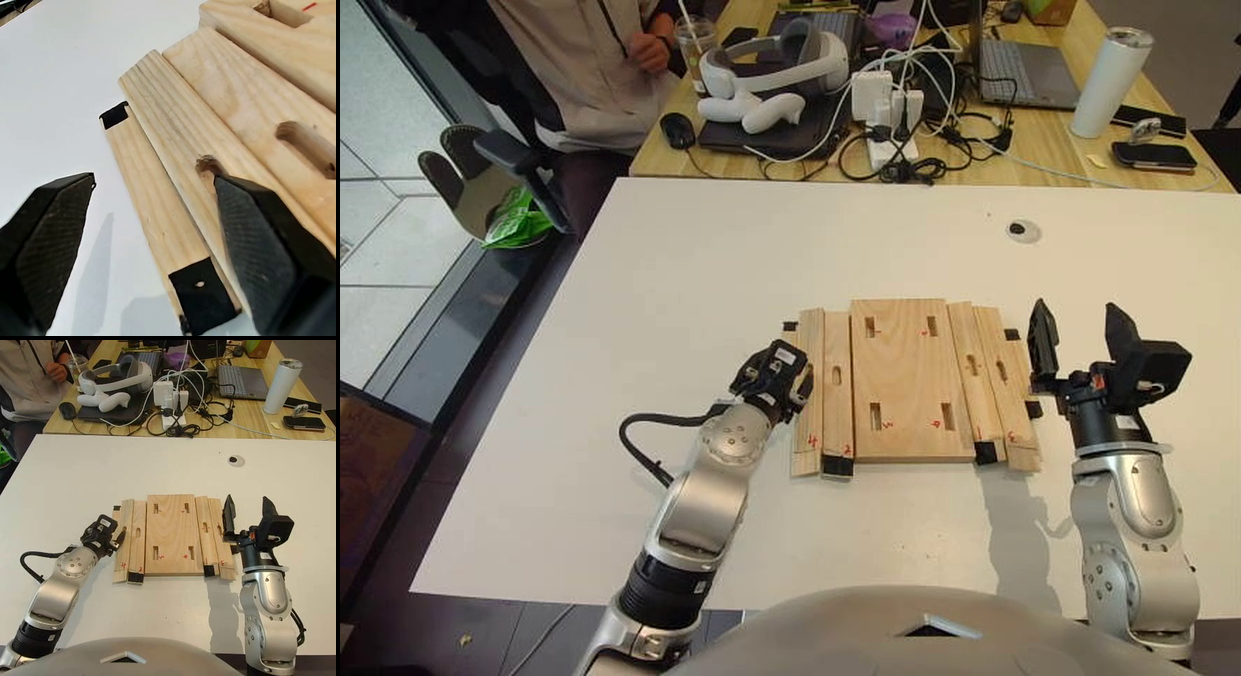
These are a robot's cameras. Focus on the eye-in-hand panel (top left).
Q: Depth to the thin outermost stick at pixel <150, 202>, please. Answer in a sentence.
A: The distance from the camera to the thin outermost stick at pixel <150, 202> is 0.112 m.
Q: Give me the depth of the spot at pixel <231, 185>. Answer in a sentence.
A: The spot at pixel <231, 185> is at a depth of 0.079 m.
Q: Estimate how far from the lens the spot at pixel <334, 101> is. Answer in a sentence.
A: Along the camera's viewing axis, the spot at pixel <334, 101> is 0.101 m out.
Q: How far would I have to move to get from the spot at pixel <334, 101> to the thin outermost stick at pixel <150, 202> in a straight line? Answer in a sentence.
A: Between the spot at pixel <334, 101> and the thin outermost stick at pixel <150, 202>, the distance is 0.098 m.
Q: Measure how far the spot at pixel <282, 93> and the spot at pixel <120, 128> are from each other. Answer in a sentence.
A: The spot at pixel <282, 93> and the spot at pixel <120, 128> sit about 0.098 m from each other.
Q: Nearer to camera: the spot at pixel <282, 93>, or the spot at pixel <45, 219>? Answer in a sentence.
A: Out of the spot at pixel <282, 93> and the spot at pixel <45, 219>, closest to the camera is the spot at pixel <45, 219>.
